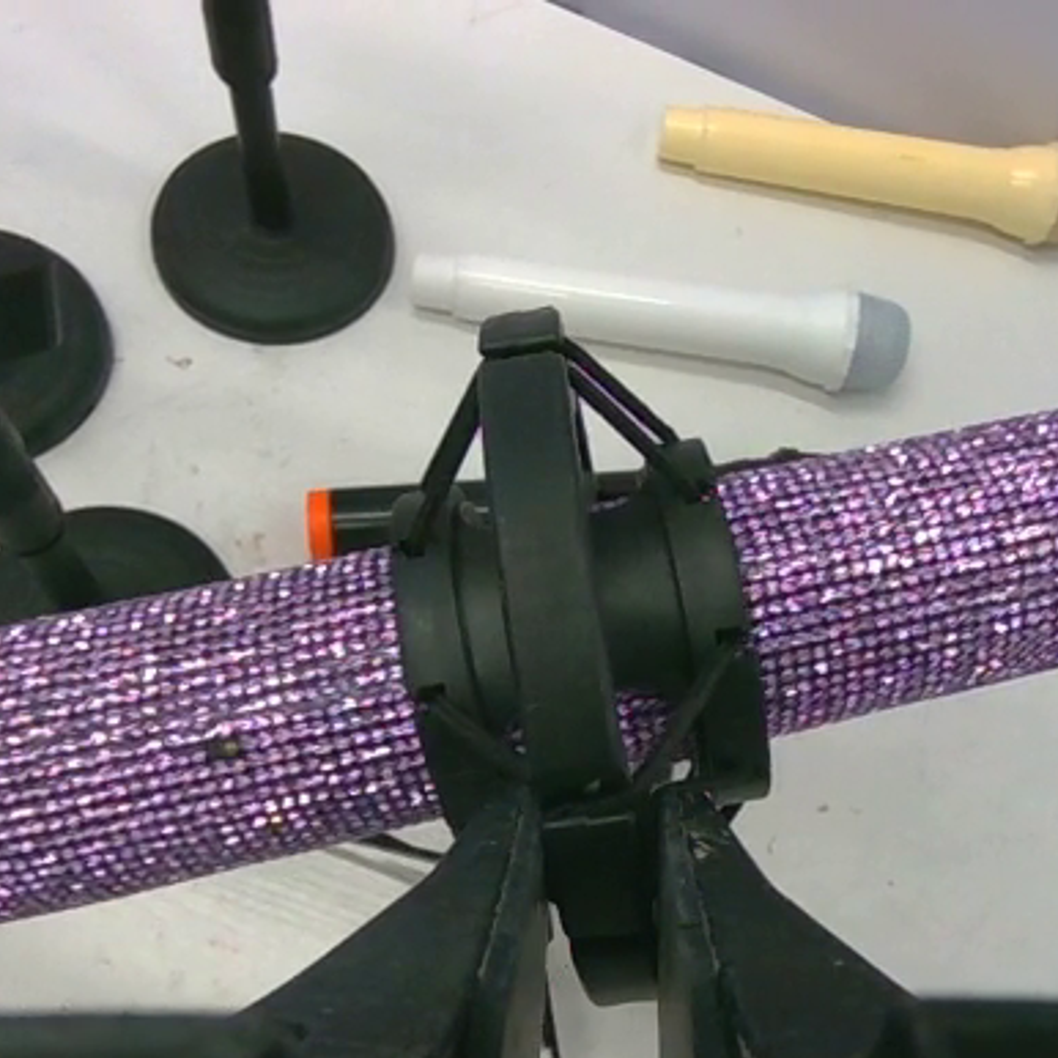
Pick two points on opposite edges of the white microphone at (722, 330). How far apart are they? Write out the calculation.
Actual span ≈ 22.9 cm
Edge pixels: (415, 302), (906, 347)
Apparent span = sqrt((906 - 415)^2 + (347 - 302)^2) = 493 px
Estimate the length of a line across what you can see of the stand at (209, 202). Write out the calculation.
Actual span ≈ 9.0 cm
Edge pixels: (152, 237), (314, 140)
Apparent span = sqrt((314 - 152)^2 + (237 - 140)^2) = 189 px
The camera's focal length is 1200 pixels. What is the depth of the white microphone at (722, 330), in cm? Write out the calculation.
Distance = focal length * actual span / apparent span = 1200 * 22.9 / 493 = 55.7 cm
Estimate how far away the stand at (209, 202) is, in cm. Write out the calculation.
Distance = focal length * actual span / apparent span = 1200 * 9.0 / 189 = 57.1 cm
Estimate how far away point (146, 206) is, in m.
0.556
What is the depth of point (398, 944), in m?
0.090
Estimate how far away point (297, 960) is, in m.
0.464
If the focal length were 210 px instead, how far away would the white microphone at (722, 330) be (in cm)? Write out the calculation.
Distance = focal length * actual span / apparent span = 210 * 22.9 / 493 = 9.8 cm
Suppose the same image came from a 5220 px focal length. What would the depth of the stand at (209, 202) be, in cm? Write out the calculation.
Distance = focal length * actual span / apparent span = 5220 * 9.0 / 189 = 248.6 cm
